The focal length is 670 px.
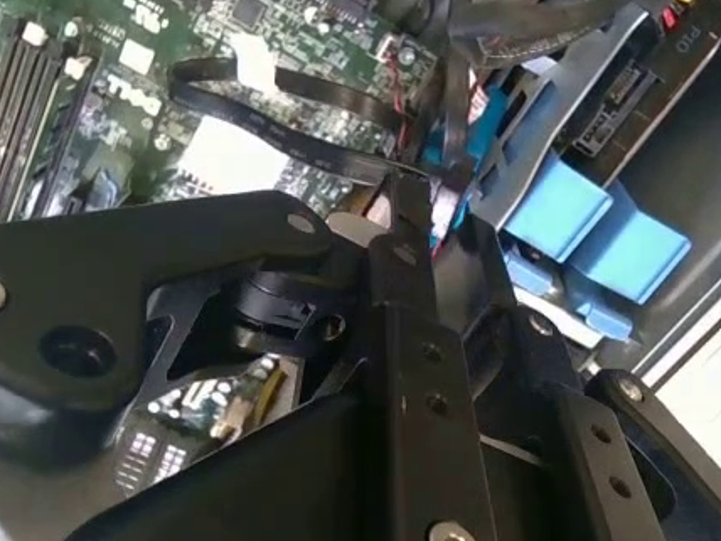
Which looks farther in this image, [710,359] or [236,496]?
[710,359]

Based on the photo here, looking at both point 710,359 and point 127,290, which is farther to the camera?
point 710,359

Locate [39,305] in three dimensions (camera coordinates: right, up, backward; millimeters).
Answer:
(-34, -4, -73)

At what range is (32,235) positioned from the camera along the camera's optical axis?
0.081 m

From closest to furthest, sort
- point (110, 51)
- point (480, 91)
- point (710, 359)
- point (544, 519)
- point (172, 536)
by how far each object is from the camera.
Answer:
point (172, 536) → point (544, 519) → point (480, 91) → point (110, 51) → point (710, 359)

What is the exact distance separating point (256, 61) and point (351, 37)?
0.103 m

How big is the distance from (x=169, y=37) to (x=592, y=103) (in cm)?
20.5

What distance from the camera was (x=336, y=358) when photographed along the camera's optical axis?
0.111 m

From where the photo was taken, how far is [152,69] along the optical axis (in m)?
0.317

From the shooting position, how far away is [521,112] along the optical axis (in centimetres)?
23.3

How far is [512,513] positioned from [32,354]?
0.186 ft

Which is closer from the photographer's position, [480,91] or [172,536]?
[172,536]

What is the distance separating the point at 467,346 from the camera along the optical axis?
0.417 ft

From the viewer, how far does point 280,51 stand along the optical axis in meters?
0.309

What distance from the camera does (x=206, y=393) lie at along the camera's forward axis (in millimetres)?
403

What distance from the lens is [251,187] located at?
1.106 ft

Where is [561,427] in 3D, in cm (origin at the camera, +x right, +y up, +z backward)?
(2.7, -2.1, -8.9)

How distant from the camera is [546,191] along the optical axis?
0.192m

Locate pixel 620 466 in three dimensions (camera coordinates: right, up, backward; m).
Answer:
(0.034, -0.025, -0.084)

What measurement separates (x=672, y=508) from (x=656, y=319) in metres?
0.132

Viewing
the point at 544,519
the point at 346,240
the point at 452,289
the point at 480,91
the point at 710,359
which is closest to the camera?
the point at 544,519

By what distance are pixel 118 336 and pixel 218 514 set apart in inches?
0.87
